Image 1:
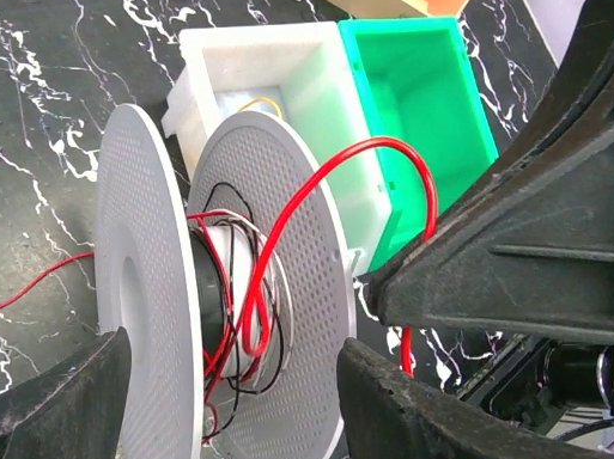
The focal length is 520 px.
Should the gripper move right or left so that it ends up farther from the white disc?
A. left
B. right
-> B.
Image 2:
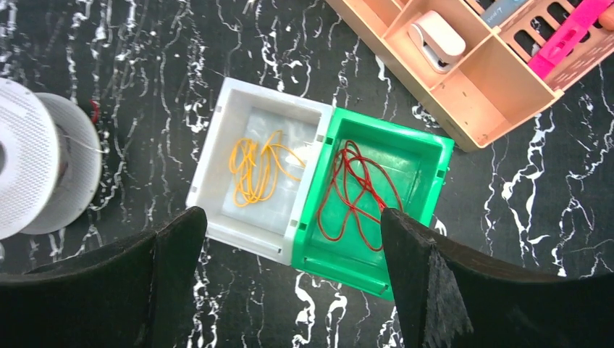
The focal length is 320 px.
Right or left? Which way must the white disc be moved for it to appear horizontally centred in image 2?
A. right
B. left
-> A.
